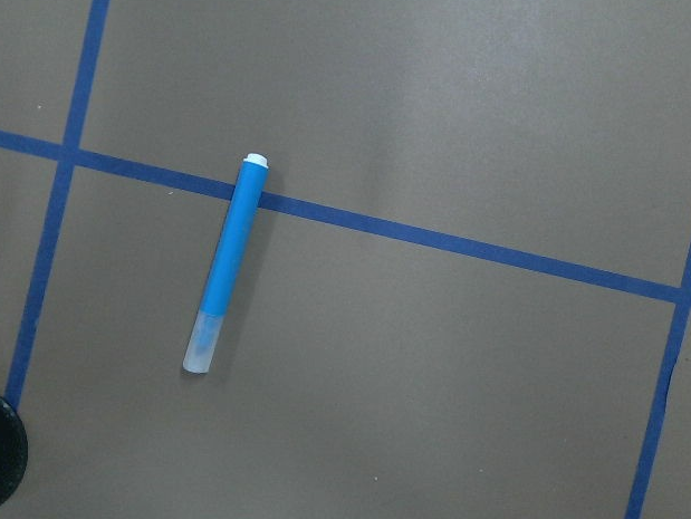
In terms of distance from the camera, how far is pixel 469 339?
323 millimetres

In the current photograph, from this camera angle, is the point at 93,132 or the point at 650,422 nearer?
the point at 93,132

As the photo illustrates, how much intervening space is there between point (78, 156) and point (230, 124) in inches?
3.65

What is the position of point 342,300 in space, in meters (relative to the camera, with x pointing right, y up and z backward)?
(-0.002, -0.026, -0.318)

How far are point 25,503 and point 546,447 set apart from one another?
323 millimetres

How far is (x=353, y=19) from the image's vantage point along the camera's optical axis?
0.315m

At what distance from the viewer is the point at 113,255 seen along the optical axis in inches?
12.22

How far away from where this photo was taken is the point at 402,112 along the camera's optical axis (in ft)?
1.043

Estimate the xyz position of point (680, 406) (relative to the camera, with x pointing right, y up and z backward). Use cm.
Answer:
(21.5, -9.5, -33.0)

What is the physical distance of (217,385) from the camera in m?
0.315

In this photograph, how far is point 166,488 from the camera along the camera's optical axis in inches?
12.39

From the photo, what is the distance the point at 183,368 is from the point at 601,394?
0.262m

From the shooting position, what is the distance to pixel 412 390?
32.2 centimetres

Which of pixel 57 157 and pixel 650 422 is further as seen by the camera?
pixel 650 422

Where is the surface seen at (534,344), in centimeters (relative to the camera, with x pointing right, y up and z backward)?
(11.9, -5.3, -32.5)

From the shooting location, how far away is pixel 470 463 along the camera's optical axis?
32.4 cm

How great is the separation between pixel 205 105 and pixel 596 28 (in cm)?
24.8

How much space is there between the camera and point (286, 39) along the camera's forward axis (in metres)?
0.314

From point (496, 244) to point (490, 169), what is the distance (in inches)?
1.87
